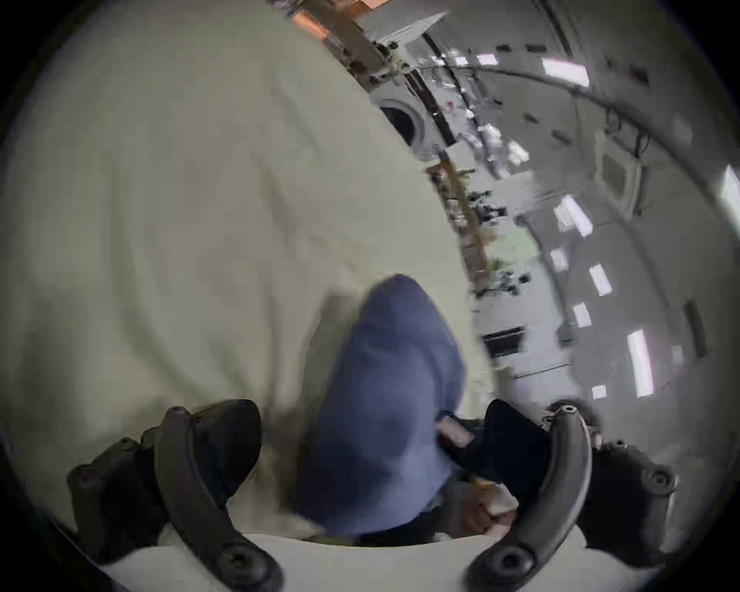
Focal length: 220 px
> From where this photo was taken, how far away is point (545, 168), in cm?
450.0
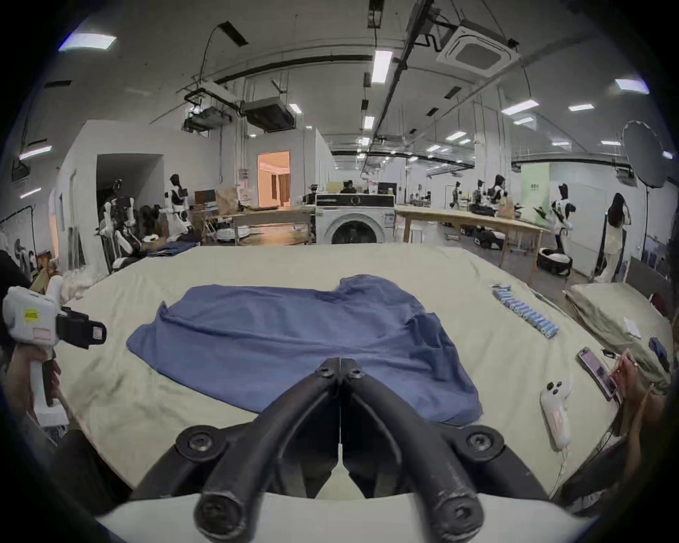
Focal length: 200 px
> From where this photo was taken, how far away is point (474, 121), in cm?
431.2
